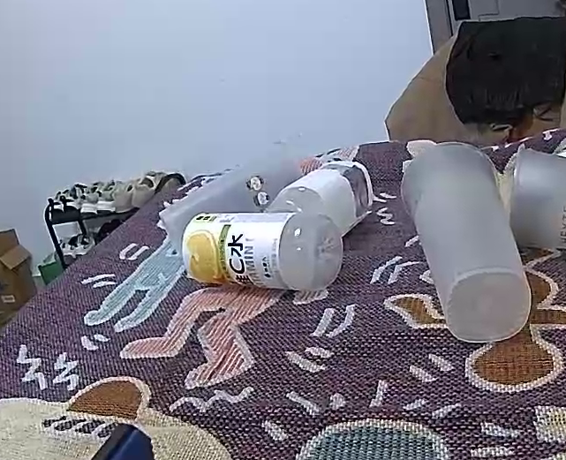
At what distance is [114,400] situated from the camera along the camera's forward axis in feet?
1.158

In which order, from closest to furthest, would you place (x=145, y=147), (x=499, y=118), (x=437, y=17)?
(x=499, y=118), (x=437, y=17), (x=145, y=147)

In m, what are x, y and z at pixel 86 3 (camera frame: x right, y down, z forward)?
(-0.844, -0.944, 2.023)

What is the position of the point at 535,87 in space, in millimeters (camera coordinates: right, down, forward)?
(494, -294, 974)

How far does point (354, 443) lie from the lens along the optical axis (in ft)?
0.877

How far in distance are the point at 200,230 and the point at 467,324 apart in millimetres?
246

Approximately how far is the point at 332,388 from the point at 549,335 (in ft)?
0.463

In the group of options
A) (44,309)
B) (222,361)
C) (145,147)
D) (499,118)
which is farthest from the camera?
(145,147)

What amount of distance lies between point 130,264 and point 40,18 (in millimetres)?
2031

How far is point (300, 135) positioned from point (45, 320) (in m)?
1.616

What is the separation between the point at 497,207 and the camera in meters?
0.370

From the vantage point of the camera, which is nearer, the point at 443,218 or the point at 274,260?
the point at 443,218

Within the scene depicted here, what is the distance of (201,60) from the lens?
1997 mm

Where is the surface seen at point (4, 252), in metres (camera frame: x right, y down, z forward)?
(-1.484, 0.095, 2.608)

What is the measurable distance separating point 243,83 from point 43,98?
0.982m

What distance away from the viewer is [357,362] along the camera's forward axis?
33.6 centimetres

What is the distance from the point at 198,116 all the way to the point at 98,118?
48.2cm

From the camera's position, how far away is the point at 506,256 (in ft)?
1.021

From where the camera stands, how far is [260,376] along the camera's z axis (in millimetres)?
347

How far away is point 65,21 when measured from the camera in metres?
2.083

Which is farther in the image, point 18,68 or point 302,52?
point 18,68

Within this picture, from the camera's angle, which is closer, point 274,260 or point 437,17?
point 274,260

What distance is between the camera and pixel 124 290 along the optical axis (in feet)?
1.743
